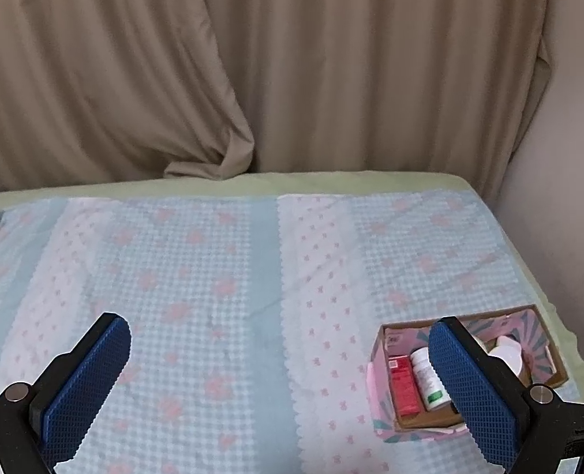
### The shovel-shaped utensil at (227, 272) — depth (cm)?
I'd need a view that shows the shovel-shaped utensil, and this one doesn't.

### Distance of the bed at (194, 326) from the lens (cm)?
60.4 cm

